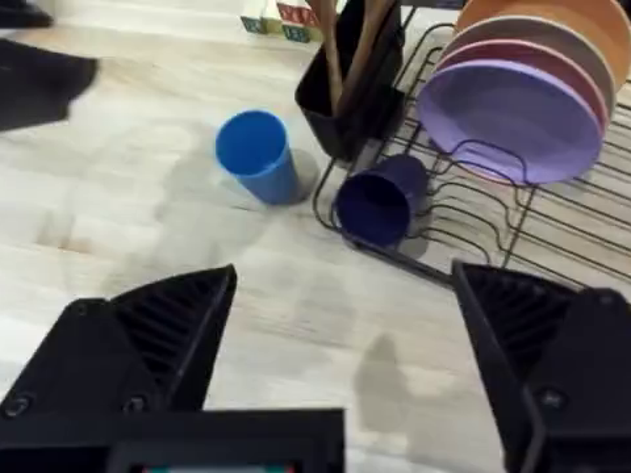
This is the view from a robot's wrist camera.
point (314,44) vs point (429,276) depth delta: 143 millimetres
spatial distance point (229,355) to point (157,120): 323 millimetres
Euclidean distance point (593,75) to point (429,276): 236 millimetres
point (430,21)–point (203,53) distance: 307 millimetres
foreground pick, point (229,355) vs point (157,120): Point (229,355)
less depth (point (593,75) vs point (430,21)): Point (593,75)
